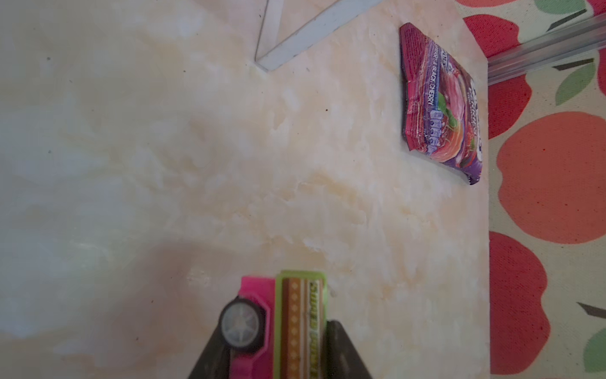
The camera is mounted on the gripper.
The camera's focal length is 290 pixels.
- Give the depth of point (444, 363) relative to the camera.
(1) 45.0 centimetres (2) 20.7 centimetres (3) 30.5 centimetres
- 3
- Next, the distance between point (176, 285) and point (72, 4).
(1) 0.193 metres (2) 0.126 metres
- 2
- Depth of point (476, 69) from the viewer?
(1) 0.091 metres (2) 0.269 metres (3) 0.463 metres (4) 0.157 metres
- 3
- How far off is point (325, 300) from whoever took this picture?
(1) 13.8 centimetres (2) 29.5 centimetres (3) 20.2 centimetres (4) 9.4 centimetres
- 4
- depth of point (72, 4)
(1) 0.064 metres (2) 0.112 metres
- 2
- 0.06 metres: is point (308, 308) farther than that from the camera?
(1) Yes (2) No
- 1
